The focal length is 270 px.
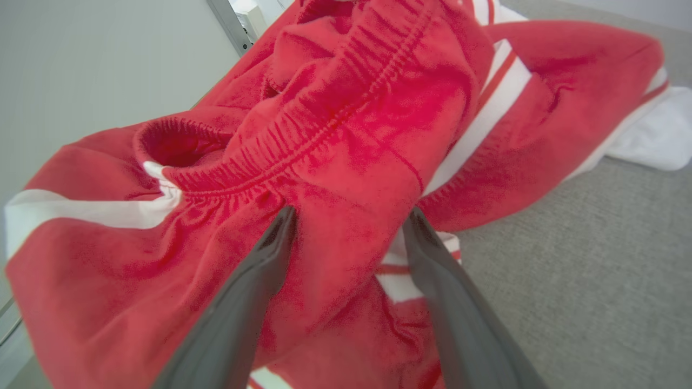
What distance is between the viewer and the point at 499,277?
115 millimetres

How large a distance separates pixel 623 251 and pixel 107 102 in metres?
0.82

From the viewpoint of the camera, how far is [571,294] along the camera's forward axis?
0.11m

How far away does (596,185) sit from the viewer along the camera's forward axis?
12.4 cm

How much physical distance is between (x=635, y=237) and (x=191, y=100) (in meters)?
0.86

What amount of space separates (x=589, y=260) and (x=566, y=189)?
1.38 inches

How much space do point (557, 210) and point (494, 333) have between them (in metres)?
0.09

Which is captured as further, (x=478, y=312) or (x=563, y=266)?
(x=563, y=266)

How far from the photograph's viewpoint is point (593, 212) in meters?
0.12

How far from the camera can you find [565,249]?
0.11 meters

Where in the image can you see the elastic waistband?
(287, 142)

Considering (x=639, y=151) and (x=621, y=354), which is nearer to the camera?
(x=621, y=354)

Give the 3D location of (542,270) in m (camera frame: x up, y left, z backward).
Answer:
(-0.028, -0.086, -0.112)

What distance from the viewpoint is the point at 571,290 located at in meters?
0.11

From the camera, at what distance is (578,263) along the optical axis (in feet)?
0.36

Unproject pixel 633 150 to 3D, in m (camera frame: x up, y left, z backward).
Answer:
(0.027, -0.140, -0.121)

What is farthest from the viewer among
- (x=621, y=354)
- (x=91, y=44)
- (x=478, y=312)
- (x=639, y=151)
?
(x=91, y=44)

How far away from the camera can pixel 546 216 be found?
0.400 ft
